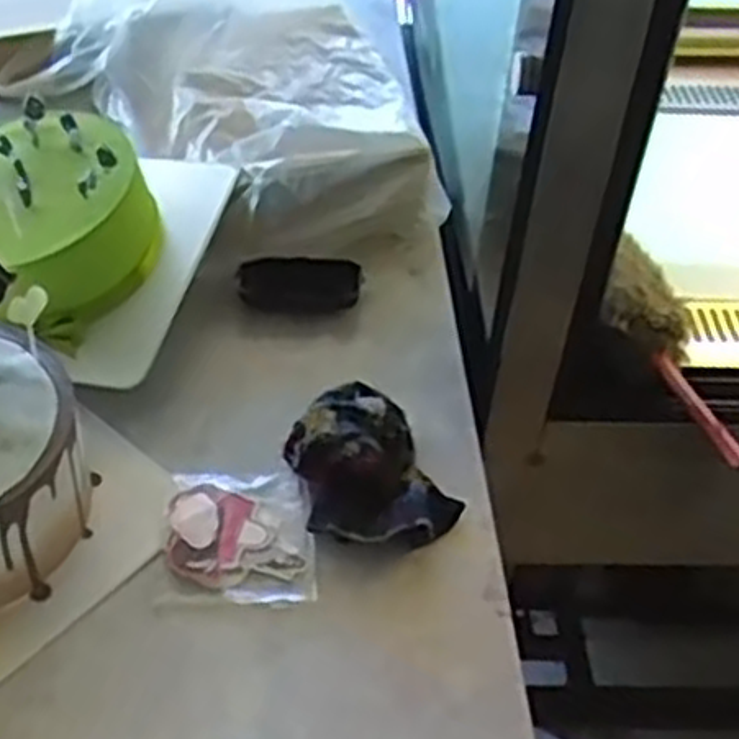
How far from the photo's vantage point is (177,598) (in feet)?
2.42

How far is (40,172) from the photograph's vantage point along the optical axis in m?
0.85

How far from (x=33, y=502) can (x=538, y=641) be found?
0.83 metres

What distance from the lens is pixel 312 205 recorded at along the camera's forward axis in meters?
0.96

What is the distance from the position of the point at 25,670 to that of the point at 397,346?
1.366ft

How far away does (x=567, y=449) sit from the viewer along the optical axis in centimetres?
96.0

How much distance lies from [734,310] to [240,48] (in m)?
0.55

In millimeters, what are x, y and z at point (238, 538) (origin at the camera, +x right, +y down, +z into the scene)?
(-95, 122, 770)

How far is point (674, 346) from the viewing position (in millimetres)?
913

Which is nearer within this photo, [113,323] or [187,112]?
[113,323]

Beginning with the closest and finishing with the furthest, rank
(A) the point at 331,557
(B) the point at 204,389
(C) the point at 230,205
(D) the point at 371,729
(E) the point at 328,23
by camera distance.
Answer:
(D) the point at 371,729
(A) the point at 331,557
(B) the point at 204,389
(C) the point at 230,205
(E) the point at 328,23

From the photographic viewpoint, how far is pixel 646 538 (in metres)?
1.06

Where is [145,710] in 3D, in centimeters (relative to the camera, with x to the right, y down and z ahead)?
(-14.4, 21.9, 68.1)

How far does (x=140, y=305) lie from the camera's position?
2.963ft

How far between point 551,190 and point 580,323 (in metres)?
0.13

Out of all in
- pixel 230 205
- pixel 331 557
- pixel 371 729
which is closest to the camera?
pixel 371 729

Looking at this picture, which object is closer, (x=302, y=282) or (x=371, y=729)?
(x=371, y=729)

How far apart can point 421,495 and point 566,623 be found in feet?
2.12

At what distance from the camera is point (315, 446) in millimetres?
785

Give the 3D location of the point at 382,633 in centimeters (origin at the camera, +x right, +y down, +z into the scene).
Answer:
(0.8, 17.9, 73.4)

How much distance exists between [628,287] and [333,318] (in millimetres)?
252

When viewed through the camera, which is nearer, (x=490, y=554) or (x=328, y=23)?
(x=490, y=554)

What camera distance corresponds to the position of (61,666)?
27.24 inches
